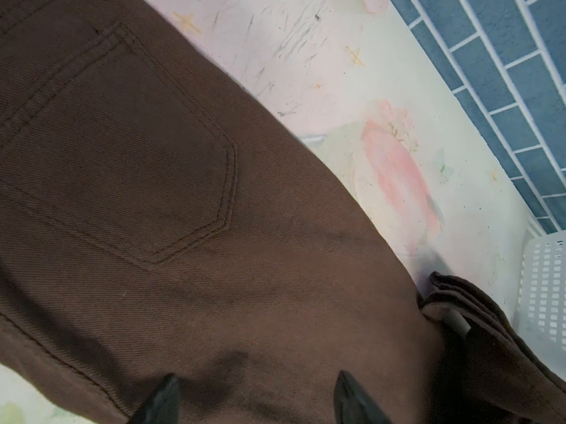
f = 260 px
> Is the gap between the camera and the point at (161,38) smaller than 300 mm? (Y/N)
Y.
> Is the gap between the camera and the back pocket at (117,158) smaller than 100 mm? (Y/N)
N.
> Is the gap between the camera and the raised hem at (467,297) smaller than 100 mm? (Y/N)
N.
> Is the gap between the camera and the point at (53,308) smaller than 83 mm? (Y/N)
N.
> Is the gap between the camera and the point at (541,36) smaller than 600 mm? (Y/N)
Y.
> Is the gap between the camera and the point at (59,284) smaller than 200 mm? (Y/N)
Y.
